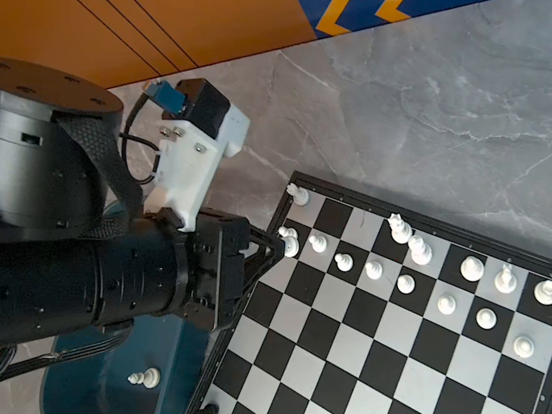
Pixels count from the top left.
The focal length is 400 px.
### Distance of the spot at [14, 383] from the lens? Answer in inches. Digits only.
23.7

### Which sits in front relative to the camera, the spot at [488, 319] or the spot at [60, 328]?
spot at [60, 328]

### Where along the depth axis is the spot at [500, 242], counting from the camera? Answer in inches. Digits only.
13.1

